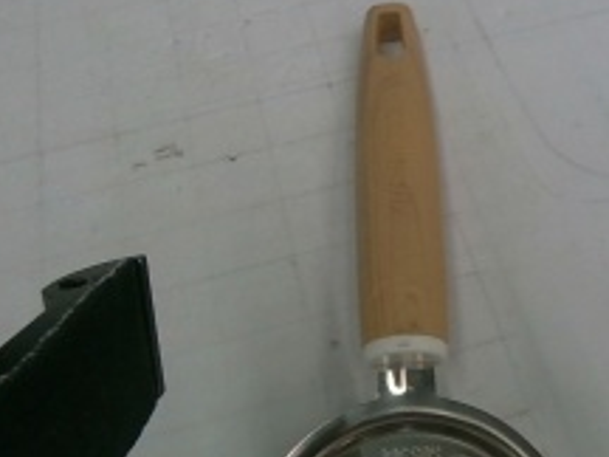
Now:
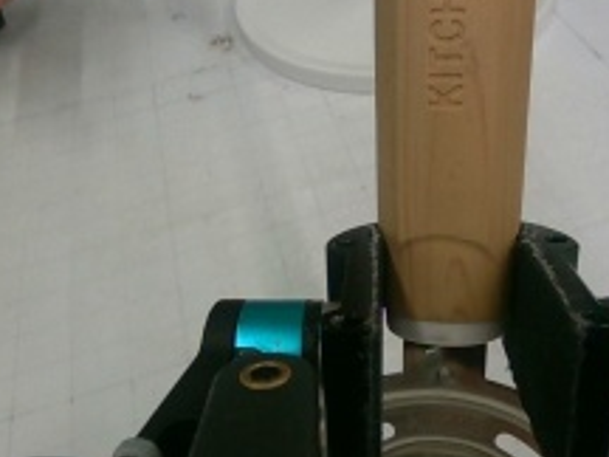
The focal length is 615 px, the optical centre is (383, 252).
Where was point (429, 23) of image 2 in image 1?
moved
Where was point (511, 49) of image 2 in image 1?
moved
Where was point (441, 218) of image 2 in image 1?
moved
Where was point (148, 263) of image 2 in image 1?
[1, 33]
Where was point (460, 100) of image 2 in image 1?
moved
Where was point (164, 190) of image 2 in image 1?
out of view
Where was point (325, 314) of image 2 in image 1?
on the gripper
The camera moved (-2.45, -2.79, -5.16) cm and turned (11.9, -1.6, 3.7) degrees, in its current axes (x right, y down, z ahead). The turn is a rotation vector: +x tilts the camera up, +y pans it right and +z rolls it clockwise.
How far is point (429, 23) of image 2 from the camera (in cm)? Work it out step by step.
In image 1: it moved, so can't triangulate
Estimated depth ≈ 9.2 cm
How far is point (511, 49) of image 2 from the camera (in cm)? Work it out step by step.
In image 1: it moved, so can't triangulate
Estimated depth ≈ 9.3 cm
